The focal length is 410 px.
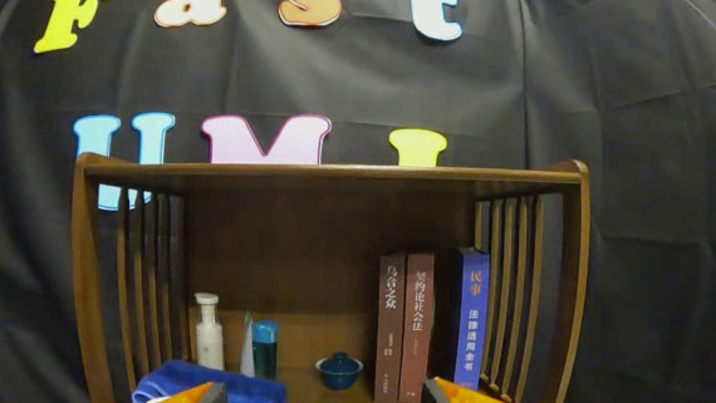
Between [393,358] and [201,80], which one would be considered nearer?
[393,358]

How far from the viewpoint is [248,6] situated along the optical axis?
107.8 centimetres

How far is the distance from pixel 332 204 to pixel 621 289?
745 millimetres

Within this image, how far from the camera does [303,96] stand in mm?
1076

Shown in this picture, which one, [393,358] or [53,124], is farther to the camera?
[53,124]

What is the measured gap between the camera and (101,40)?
1.005 meters

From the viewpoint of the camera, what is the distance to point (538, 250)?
1.650ft

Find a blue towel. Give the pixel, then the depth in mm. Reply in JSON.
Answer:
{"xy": [253, 396], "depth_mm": 455}

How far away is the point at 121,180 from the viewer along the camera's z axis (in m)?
0.407

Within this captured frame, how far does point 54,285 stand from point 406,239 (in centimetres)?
98.9

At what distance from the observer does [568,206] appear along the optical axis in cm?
42.8

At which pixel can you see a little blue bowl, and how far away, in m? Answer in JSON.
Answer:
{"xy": [339, 369], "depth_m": 0.599}

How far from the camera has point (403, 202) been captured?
738 millimetres

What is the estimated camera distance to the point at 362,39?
111.6 cm

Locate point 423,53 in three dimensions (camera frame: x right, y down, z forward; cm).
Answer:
(20.0, -50.2, 113.4)

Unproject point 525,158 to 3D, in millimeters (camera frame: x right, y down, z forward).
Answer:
(496, -147, 1140)

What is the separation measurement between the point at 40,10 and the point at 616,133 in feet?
6.127

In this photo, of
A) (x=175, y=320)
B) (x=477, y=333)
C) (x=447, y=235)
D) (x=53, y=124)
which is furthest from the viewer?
(x=53, y=124)

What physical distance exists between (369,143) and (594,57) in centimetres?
73.2
